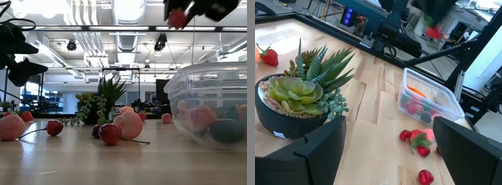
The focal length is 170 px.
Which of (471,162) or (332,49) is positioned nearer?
(471,162)

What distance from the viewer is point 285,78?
0.630 ft

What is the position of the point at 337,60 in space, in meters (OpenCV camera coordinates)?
(-0.054, -0.041, 0.217)

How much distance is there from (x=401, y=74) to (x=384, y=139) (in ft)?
1.22

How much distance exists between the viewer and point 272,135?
217 millimetres

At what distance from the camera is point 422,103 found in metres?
0.39

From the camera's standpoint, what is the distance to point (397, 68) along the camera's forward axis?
0.66m

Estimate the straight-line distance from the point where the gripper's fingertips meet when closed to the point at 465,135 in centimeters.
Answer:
4.6

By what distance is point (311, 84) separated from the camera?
20.0cm

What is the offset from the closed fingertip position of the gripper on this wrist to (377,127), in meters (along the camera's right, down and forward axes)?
(-0.010, 0.049, 0.218)

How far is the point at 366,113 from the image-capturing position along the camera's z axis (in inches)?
13.66

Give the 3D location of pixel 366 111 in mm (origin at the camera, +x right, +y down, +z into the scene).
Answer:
(-25, 41, 352)

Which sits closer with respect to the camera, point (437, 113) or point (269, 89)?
point (269, 89)

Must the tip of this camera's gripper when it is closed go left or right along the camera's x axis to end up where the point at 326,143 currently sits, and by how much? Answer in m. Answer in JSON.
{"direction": "left", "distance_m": 0.031}

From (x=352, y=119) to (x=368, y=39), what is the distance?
479 millimetres

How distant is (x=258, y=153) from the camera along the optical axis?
191 mm

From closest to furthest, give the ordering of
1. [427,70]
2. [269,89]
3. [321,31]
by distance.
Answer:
[269,89] → [321,31] → [427,70]

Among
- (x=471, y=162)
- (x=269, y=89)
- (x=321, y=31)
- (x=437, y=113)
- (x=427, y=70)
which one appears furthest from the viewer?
(x=427, y=70)

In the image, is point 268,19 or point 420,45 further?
point 420,45

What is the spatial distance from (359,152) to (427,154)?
13.9cm

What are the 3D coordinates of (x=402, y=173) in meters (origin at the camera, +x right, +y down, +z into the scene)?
(0.039, 0.130, 0.264)

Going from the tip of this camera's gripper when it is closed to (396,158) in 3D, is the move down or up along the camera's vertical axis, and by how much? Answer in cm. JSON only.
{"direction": "down", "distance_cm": 9.3}

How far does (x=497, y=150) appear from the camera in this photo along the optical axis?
2.51 inches

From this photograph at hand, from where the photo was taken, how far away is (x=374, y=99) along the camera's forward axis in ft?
1.33

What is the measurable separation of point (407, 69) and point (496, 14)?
365 millimetres

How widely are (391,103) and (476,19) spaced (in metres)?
3.46

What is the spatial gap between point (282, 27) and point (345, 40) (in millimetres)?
228
